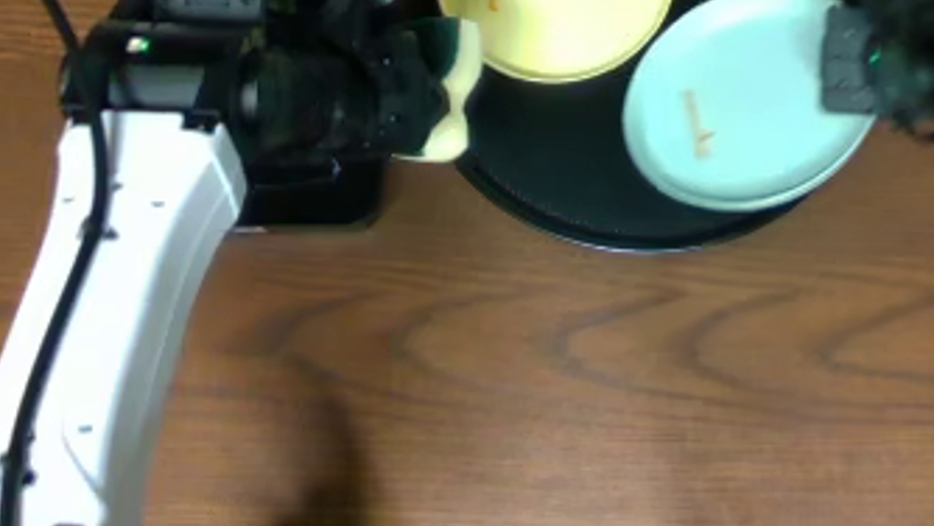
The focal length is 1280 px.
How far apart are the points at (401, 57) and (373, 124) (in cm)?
4.0
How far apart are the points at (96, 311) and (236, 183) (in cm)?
9.4
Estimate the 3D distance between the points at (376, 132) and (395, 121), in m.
0.014
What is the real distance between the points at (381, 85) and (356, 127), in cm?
2.7
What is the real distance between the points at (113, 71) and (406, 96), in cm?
18.7
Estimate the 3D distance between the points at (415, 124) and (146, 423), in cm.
25.7
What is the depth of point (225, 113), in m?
0.522
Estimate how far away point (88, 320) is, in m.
0.456
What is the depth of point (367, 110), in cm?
69.5
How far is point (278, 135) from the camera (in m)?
0.641
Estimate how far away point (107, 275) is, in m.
0.468
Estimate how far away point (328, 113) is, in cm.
66.4
